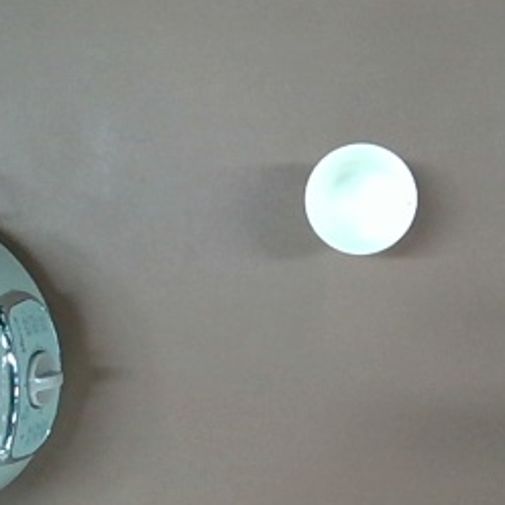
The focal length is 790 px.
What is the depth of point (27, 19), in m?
0.620
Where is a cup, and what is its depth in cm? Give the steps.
Location: (361, 200)
Edge pixels: (304, 199), (418, 199)
Size in pixels = 418 - 304 = 114 px
Physical size ≈ 8.0 cm
Distance = focal length × physical size / size in pixels = 790 × 8.0 / 114 = 55.4 cm
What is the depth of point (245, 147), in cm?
63.0
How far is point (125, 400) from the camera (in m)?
0.651
